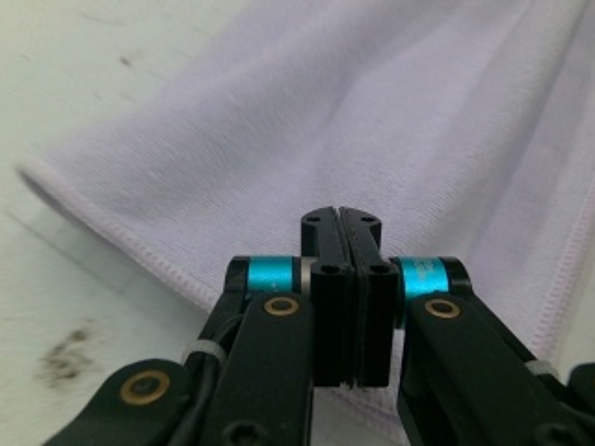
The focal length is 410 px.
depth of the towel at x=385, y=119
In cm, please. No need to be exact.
20 centimetres
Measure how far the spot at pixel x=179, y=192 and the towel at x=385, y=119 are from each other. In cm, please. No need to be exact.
10 centimetres
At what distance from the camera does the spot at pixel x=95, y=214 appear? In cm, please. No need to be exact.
14 centimetres
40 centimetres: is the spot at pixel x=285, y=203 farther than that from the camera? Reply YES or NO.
NO
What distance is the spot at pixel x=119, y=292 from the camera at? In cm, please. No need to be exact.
16 centimetres
